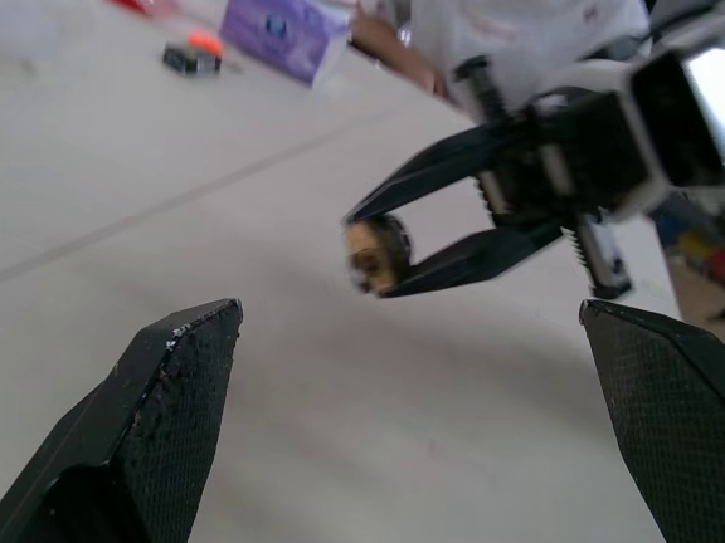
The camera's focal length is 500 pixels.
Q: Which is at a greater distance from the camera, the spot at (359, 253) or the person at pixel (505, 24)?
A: the person at pixel (505, 24)
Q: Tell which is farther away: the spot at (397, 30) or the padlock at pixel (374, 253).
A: the spot at (397, 30)
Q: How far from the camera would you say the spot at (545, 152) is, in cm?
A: 18.0 cm
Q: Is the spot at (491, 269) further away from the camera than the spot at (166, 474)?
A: yes
